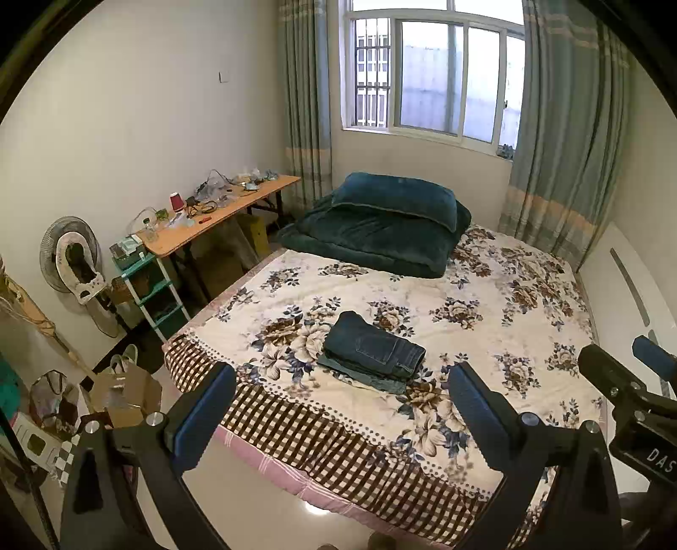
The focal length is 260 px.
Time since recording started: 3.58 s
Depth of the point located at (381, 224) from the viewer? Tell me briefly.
Roughly 126 cm.
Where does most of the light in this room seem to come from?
Daylight through the window
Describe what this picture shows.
A wide-angle view of a bedroom shows folded clothing on a large bed, with a cluttered desk and a fan along the left wall and dark gripper parts in the foreground.
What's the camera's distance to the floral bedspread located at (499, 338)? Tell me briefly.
90 cm, roughly.
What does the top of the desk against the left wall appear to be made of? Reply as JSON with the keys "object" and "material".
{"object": "desk top", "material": "wood"}
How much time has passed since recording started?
3.58 seconds have passed since recording started.
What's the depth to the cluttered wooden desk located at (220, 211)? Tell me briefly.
About 136 cm from the camera.
